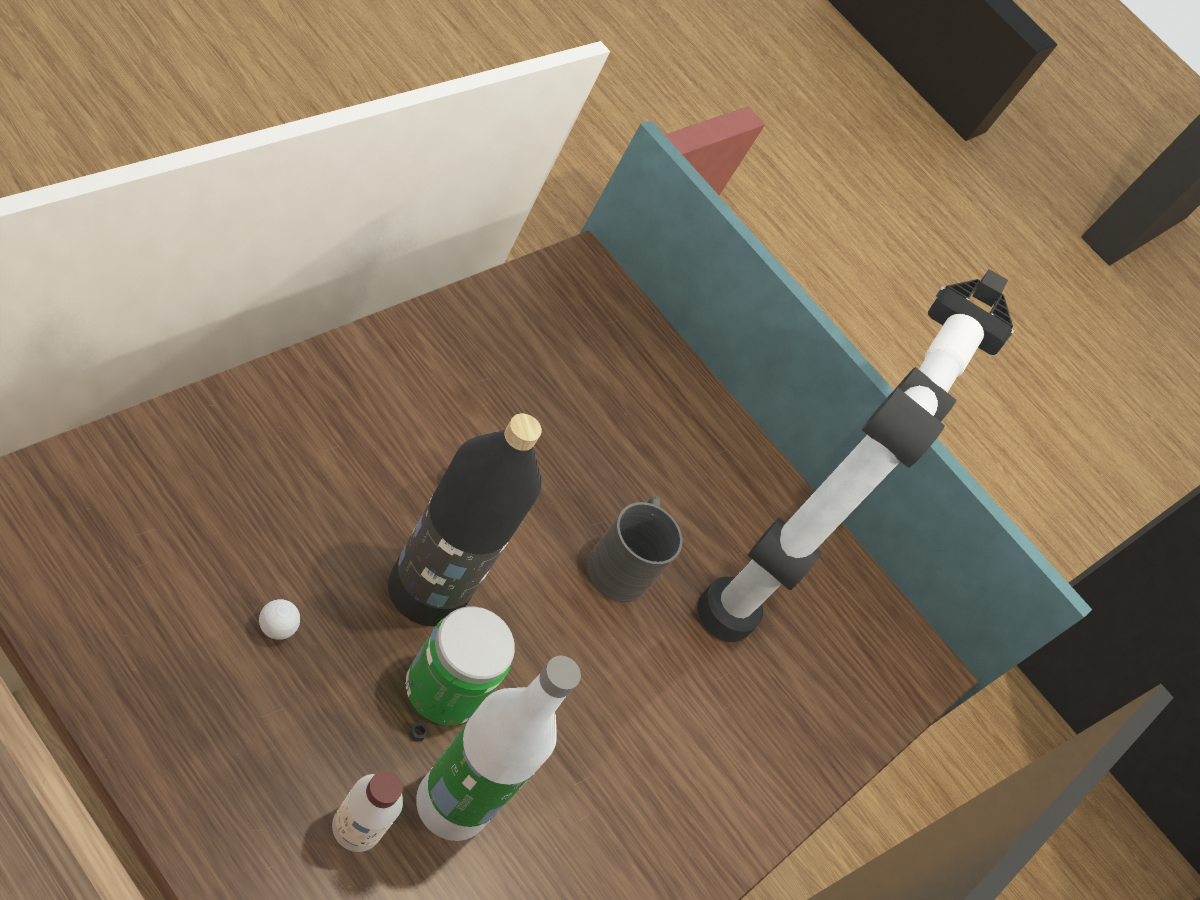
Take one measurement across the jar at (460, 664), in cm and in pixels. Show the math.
Real span: about 12.8 cm
Endpoints: (426, 717), (494, 614)
Span in the image = sqrt((494 - 426)^2 + (717 - 614)^2) = 123 px
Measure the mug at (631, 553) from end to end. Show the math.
Real span: about 11.7 cm
Endpoints: (599, 591), (667, 512)
Span in the image = sqrt((667 - 599)^2 + (591 - 512)^2) = 104 px
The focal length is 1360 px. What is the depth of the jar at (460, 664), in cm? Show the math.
Distance = focal length * real span / span in the image = 1360 * 12.8 / 123 = 141.5 cm
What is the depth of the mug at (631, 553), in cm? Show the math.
Distance = focal length * real span / span in the image = 1360 * 11.7 / 104 = 153.0 cm
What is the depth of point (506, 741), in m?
1.16
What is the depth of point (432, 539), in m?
1.33
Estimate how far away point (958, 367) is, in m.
1.57
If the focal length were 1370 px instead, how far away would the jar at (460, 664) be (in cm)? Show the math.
Distance = focal length * real span / span in the image = 1370 * 12.8 / 123 = 142.6 cm
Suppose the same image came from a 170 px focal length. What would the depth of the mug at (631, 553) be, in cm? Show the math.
Distance = focal length * real span / span in the image = 170 * 11.7 / 104 = 19.1 cm
